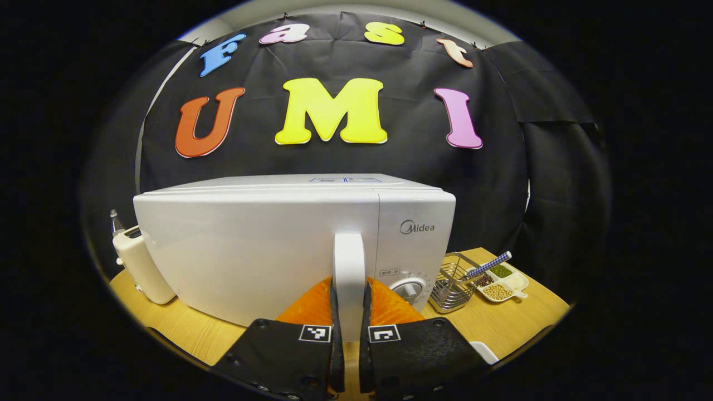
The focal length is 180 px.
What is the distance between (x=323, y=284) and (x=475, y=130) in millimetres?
715

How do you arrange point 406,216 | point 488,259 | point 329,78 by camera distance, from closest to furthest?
1. point 406,216
2. point 488,259
3. point 329,78

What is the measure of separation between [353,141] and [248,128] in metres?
0.330

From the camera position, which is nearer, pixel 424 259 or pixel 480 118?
pixel 424 259

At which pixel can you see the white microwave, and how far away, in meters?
(256,245), 0.120 meters

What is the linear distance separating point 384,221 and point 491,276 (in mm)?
391

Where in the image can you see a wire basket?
[452,280]

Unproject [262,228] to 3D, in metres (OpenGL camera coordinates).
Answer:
(-0.069, -0.021, -0.118)

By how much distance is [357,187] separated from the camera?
14.9cm

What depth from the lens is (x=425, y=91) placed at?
0.477 m

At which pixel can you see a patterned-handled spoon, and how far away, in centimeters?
(489, 264), 20.7 centimeters

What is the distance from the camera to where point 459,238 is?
1.830 feet

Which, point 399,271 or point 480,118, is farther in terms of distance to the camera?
point 480,118

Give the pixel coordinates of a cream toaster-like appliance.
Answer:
[139,262]

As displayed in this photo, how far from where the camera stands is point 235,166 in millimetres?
438

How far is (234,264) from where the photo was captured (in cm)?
12.2

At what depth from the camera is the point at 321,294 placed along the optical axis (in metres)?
0.105

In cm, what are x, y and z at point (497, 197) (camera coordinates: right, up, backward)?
(57.1, 2.6, -54.8)

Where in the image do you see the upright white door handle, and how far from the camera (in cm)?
[348, 262], 11.2 cm

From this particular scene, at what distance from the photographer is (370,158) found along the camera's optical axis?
49.7cm

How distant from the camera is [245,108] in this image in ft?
1.359

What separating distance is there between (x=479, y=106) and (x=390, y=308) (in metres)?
0.813

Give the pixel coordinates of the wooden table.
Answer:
[502,322]
